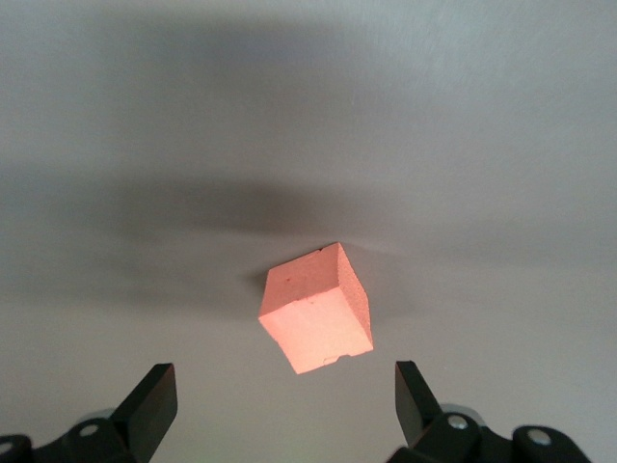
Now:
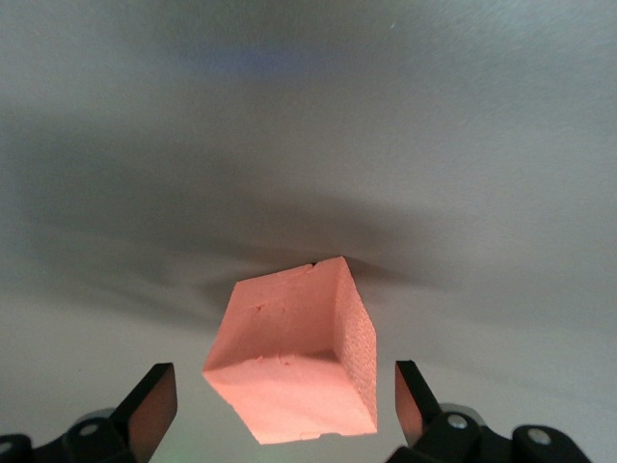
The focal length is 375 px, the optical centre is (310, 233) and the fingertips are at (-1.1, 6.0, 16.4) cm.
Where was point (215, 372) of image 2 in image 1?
[266, 316]
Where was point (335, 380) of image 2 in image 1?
[343, 311]
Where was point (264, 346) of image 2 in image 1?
[296, 296]
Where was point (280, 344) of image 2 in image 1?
[306, 294]
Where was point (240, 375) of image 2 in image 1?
[282, 315]
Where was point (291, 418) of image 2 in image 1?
[316, 346]
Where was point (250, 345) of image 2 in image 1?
[287, 298]
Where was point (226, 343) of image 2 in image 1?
[270, 300]
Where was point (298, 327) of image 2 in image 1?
[316, 282]
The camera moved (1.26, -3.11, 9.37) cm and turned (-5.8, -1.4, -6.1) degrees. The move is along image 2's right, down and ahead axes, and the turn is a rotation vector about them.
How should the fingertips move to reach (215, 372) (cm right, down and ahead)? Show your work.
Same point in image 1: (266, 316)
Lens distortion: small
With the camera's turn undone = (266, 316) rotated by (5.8, 1.4, 6.1) degrees = (269, 272)
Disparity in y = 272 - 372 = -100 px
Pixels from centre = 272 - 233 = 39 px
Depth = (focal length * move down - pixels from centre * move ahead) / disparity = (375 * (-3.11) - 39 * 9.37) / (-100) = (-1166.25 - 365.43) / (-100) = -1531.68 / (-100) = 15.3 cm
Right of the camera = (x - centre x) * depth / focal length = (215 - 310) * 15.3 / 375 = -3.9 cm
Down from the camera = (y - centre y) * depth / focal length = (372 - 233) * 15.3 / 375 = 5.7 cm
From the fingertips = (right, down, depth) - fingertips = (-3.9, 5.7, 15.3) - (-1.1, 6.0, 16.4) = (-2.8, -0.3, -1.1) cm
Is that point where the fingertips would close? maybe
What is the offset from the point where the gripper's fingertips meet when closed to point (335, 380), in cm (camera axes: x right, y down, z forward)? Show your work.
Same point in image 1: (343, 311)
Lens distortion: small
With the camera's turn undone = (343, 311) rotated by (5.8, 1.4, 6.1) degrees = (345, 276)
Disparity in y = 276 - 380 = -104 px
Pixels from centre = 276 - 233 = 43 px
Depth = (focal length * move down - pixels from centre * move ahead) / disparity = (375 * (-3.11) - 43 * 9.37) / (-104) = (-1166.25 - 402.91) / (-104) = -1569.16 / (-104) = 15.1 cm
Right of the camera = (x - centre x) * depth / focal length = (335 - 310) * 15.1 / 375 = 1.0 cm
Down from the camera = (y - centre y) * depth / focal length = (380 - 233) * 15.1 / 375 = 5.9 cm
From the fingertips = (right, down, depth) - fingertips = (1.0, 5.9, 15.1) - (-1.1, 6.0, 16.4) = (2.1, -0.1, -1.3) cm
Is that point where the fingertips would close? maybe
